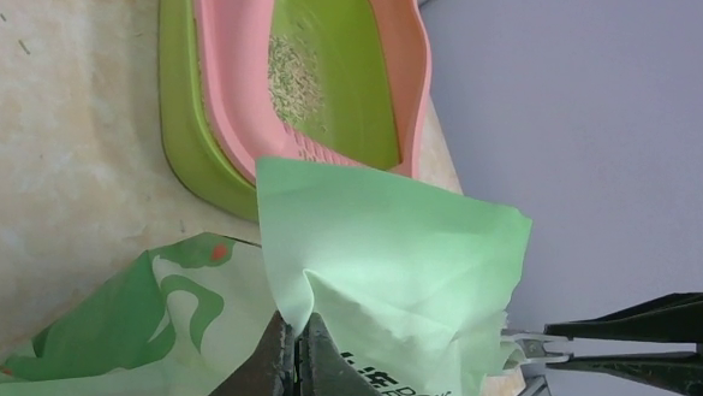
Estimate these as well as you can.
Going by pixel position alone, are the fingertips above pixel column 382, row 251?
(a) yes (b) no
b
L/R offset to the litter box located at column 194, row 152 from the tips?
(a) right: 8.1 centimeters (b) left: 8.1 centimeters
b
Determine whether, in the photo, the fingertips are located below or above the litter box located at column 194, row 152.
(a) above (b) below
b
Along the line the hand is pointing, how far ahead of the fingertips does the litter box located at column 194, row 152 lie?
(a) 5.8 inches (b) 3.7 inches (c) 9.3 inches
c
